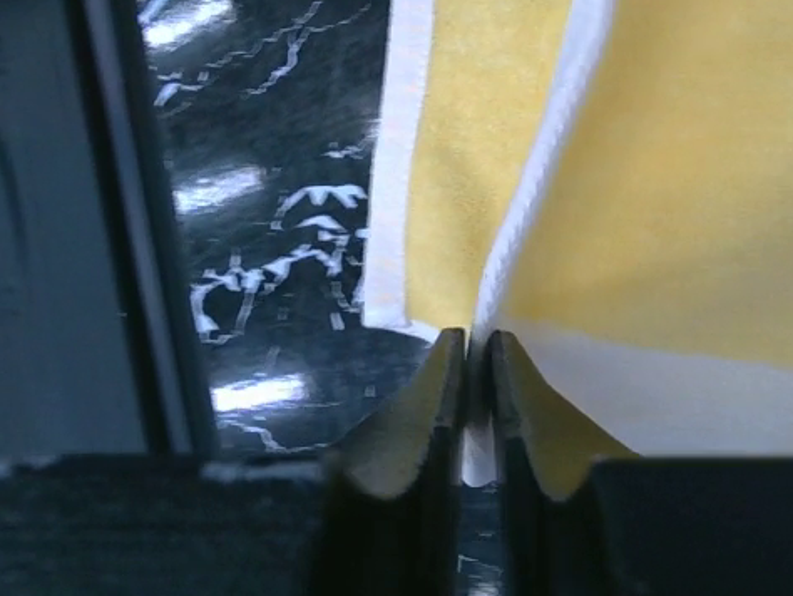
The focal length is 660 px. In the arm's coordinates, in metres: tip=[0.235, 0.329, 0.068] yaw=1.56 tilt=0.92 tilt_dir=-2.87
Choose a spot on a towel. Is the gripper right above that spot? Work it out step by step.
Towel: at (748, 253)
Going straight down, the gripper lands at: (484, 342)
Gap right in the image: about 0.059 m
Gap up in the image: about 0.021 m
Image right, in the arm's axes = (cos(yaw), sin(yaw)) = (cos(1.56), sin(1.56)) = (0.011, 1.000)
Image up, in the arm's axes = (-sin(yaw), cos(yaw)) = (-1.000, 0.011)
Move = gap right * image right + gap up * image up = 0.059 * (0.011, 1.000) + 0.021 * (-1.000, 0.011) = (-0.020, 0.059) m
New position = tip + move = (0.235, 0.329) + (-0.020, 0.059) = (0.215, 0.388) m
Length of the move = sqrt((-0.020)^2 + 0.059^2) = 0.062 m
Lined up (within 0.02 m)? 0.062 >= 0.02, so no
